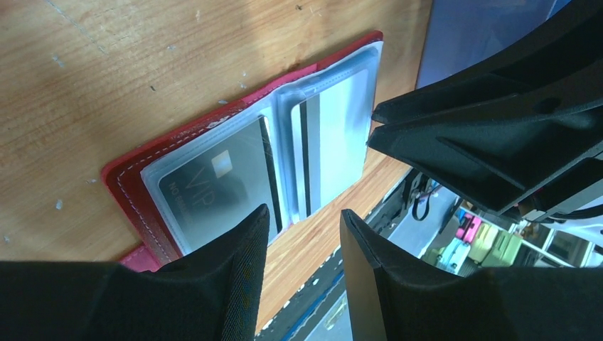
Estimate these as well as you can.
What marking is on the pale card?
It has a dark stripe running along it near one edge.
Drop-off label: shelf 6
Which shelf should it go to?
Shelf 6
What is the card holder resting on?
A wooden surface
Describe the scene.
An open red wallet or card holder with clear plastic sleeves lies on a worn wooden surface, holding a dark card and a pale card. Black gripper fingers reach in from the bottom edge, and another black device part juts in from the right. Blurry, colorful items sit in the background at the lower right.
Distance, please: fingertips to the dark card at pixel (213, 186).
around 4.5 centimetres
Q: how far are the fingertips from the pale grey-blue card at pixel (340, 131)?
around 5.6 centimetres
